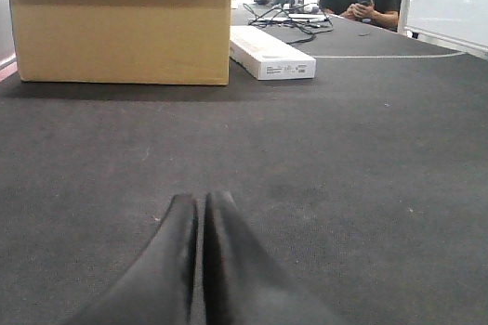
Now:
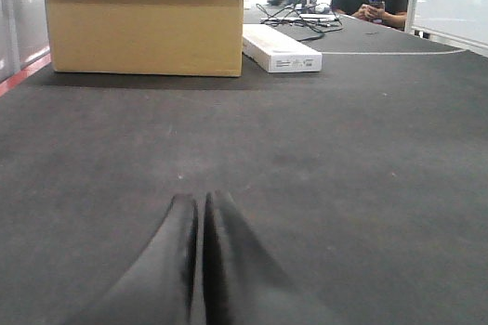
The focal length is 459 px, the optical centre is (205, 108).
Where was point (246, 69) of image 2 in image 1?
[234, 76]
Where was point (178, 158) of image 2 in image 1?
[155, 191]
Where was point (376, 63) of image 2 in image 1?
[373, 68]
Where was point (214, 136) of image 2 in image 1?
[198, 160]
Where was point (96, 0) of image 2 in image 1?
[66, 1]
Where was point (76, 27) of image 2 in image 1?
[45, 31]
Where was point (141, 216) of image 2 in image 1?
[106, 279]
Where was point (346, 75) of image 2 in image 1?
[342, 83]
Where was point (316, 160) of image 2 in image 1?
[318, 191]
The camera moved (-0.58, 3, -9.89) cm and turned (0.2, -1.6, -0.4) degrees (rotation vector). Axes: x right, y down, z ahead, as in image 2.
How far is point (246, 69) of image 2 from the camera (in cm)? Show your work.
Same point in image 1: (234, 76)
Lens distortion: small
Without the rotation = (234, 76) rotated by (-0.2, 1.6, 0.4) degrees = (247, 78)
Parallax in y = 78 − 69 = 9 px, too small to triangulate
Depth by eye ≈ 118.7 cm
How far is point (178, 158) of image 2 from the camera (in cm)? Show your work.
Same point in image 1: (155, 191)
Lens distortion: small
Without the rotation = (155, 191) rotated by (-0.2, 1.6, 0.4) degrees = (167, 192)
Parallax in y = 192 − 158 = 34 px
Pixels from centre = 192 − 108 = 84 px
Depth = (focal length × move down − pixels from centre × move ahead) / parallax = (459 × 3 − 84 × (-9.89)) / 34 = (1377 − (-830.76)) / 34 = 2207.76 / 34 = 64.9 cm
